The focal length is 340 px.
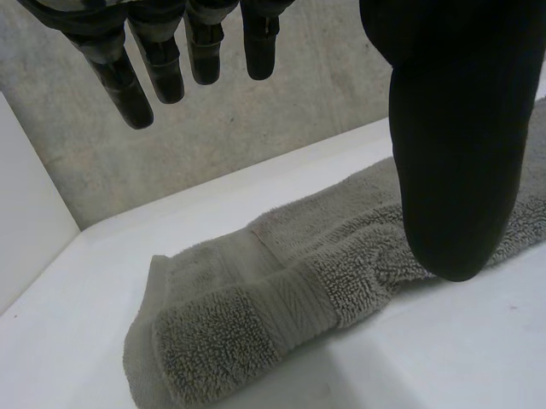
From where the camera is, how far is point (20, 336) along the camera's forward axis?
0.321 m

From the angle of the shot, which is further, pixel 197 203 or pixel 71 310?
pixel 197 203

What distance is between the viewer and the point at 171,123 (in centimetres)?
64.1

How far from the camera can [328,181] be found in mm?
449

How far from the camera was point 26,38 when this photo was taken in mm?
558

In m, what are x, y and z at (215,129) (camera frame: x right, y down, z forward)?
(-0.115, -0.155, 0.660)

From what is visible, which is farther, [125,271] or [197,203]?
[197,203]

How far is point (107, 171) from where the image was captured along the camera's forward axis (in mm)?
642

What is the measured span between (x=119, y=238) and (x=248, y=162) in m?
0.293

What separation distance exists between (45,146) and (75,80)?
5.28 inches

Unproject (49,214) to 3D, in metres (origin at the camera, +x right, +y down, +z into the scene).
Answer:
(-0.380, 0.012, 0.563)

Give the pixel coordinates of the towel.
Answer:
(281, 298)

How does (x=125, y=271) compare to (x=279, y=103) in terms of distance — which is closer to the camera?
(x=125, y=271)

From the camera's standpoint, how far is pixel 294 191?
1.501 feet

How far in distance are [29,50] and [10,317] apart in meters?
0.451

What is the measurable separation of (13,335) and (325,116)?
1.997 feet

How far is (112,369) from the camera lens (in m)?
0.239

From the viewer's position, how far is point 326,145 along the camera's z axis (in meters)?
0.656
